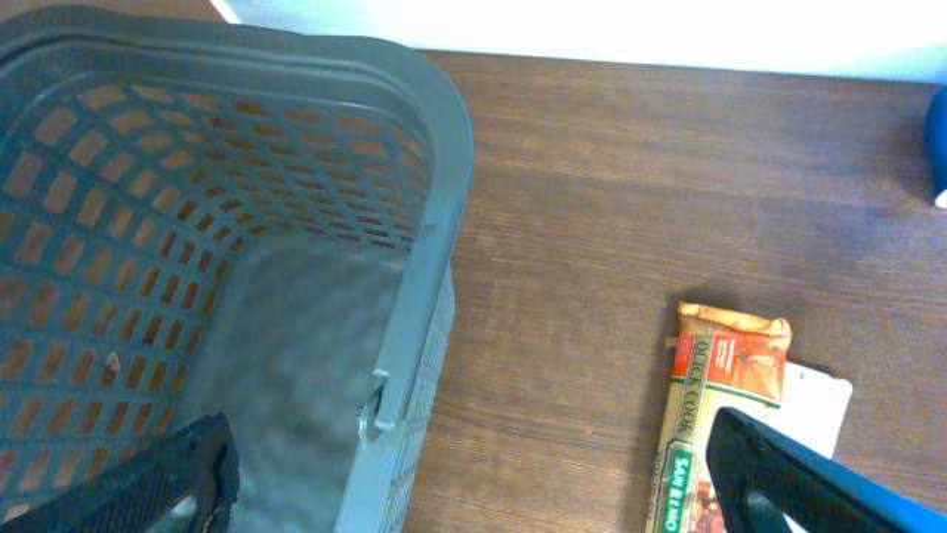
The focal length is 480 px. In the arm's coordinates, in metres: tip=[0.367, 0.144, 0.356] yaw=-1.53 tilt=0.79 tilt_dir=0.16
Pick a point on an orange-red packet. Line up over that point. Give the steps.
Orange-red packet: at (728, 370)
Where the gripper would land: (522, 433)
Gap right in the image ≈ 0.172 m
Gap up in the image ≈ 0.050 m
Image right, in the arm's axes = (cos(yaw), sin(yaw)) = (cos(-1.53), sin(-1.53)) = (0.041, -0.999)
Image up, in the arm's axes = (-sin(yaw), cos(yaw)) = (0.999, 0.041)
Move = gap right · image right + gap up · image up = 0.172 · (0.041, -0.999) + 0.050 · (0.999, 0.041) = (0.057, -0.170) m
New position = tip + move = (0.367, 0.144) + (0.057, -0.170) = (0.424, -0.026) m
Length of the move = √(0.057² + (-0.170)²) = 0.179 m
Lined up to begin with (within 0.02 m)? 0.179 ≥ 0.02, so no
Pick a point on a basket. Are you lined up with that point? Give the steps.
Basket: at (238, 160)
Where the gripper would land: (522, 433)
Gap right in the image ≈ -0.204 m
Gap up in the image ≈ 0.194 m
Image right, in the arm's axes = (cos(yaw), sin(yaw)) = (cos(-1.53), sin(-1.53)) = (0.041, -0.999)
Image up, in the arm's axes = (-sin(yaw), cos(yaw)) = (0.999, 0.041)
Move = gap right · image right + gap up · image up = -0.204 · (0.041, -0.999) + 0.194 · (0.999, 0.041) = (0.185, 0.212) m
New position = tip + move = (0.367, 0.144) + (0.185, 0.212) = (0.552, 0.356) m
Length of the move = √(0.185² + 0.212²) = 0.281 m
Lined up (within 0.02 m)? 0.281 ≥ 0.02, so no
